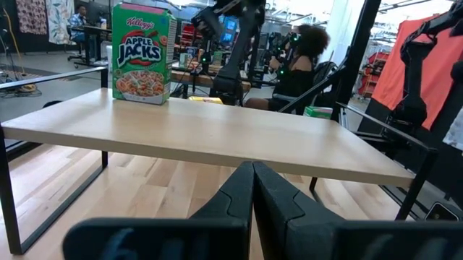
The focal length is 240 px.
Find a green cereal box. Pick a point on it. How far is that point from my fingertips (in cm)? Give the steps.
Where the fingertips would meet: pixel (254, 172), depth ~ 11.0 cm
Green cereal box: pixel (143, 24), depth ~ 25.8 cm
Ahead = object depth - fingertip depth = 25.8 - 11.0 = 14.8 cm
Right of the fingertips ~ -10.9 cm
Down from the fingertips ~ -13.9 cm
Straight-line distance = sqrt(ahead**2 + right**2 + down**2) = sqrt(14.8**2 + (-10.9)**2 + (-13.9)**2) = 23.0 cm
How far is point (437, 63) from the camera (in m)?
2.58
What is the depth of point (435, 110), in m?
2.58
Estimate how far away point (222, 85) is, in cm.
72.1
